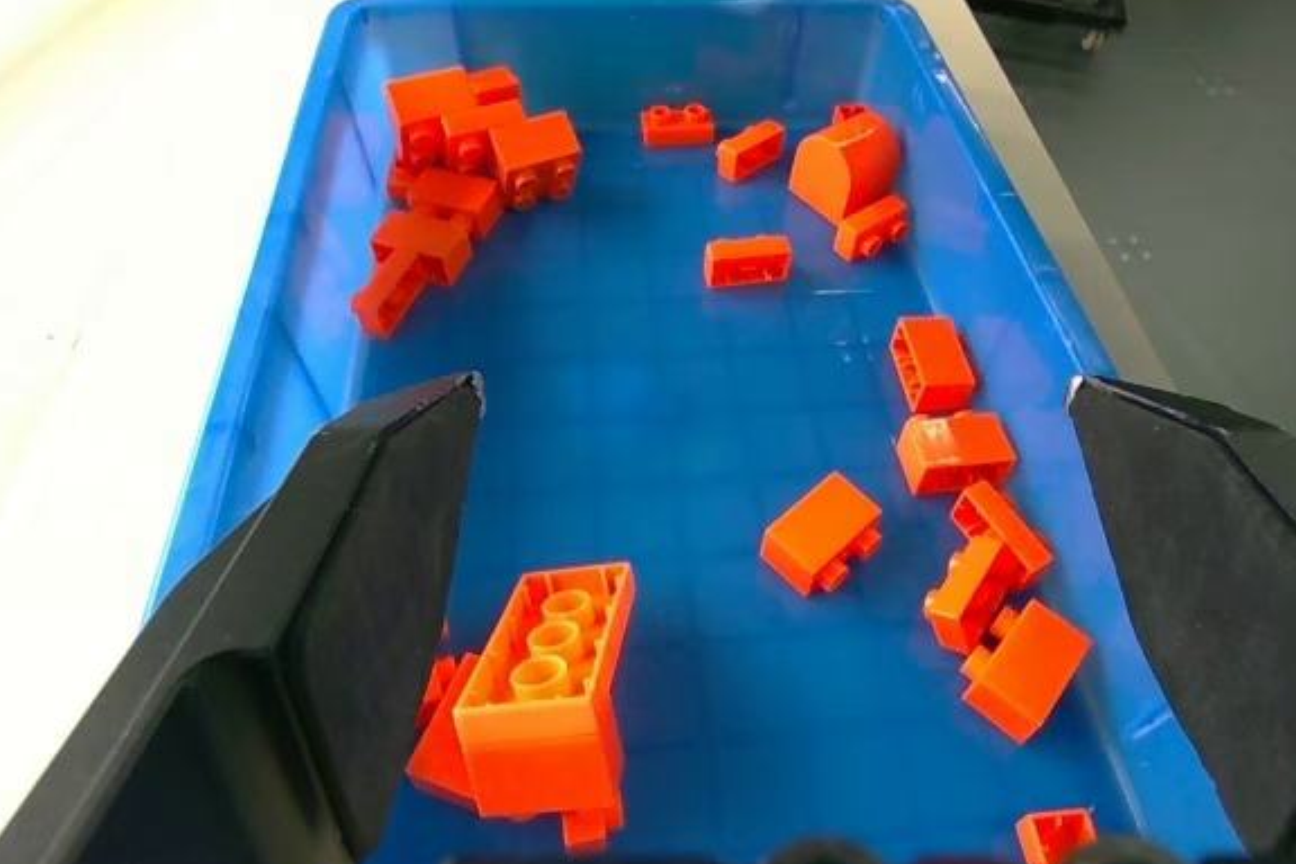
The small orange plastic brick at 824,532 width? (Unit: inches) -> 0.8 inches.
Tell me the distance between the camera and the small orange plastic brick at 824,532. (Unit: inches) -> 9.6 inches.
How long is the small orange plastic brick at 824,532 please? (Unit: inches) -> 1.3 inches.
